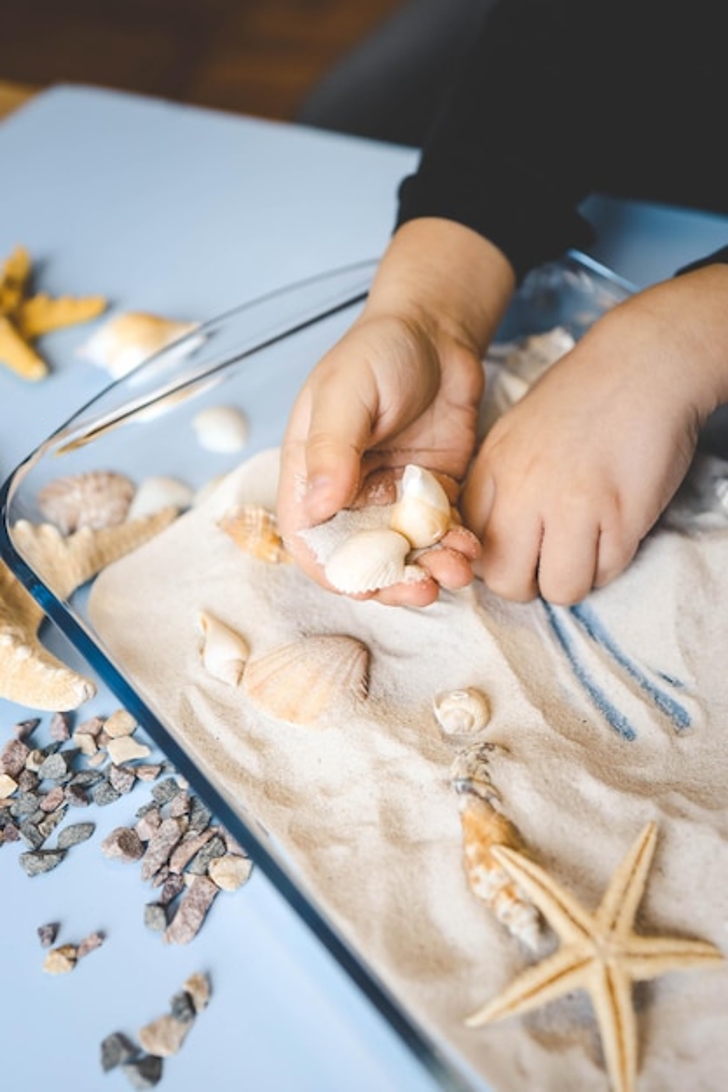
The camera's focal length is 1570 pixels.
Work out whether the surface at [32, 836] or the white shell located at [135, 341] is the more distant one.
the white shell located at [135, 341]
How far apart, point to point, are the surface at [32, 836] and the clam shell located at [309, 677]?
9.5 centimetres
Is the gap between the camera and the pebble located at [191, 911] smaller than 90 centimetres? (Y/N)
Y
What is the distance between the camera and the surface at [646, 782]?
44.8 centimetres
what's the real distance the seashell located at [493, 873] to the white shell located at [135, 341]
29.1 centimetres
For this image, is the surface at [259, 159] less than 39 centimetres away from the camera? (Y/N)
N
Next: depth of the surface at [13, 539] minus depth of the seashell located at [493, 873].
8.4 centimetres
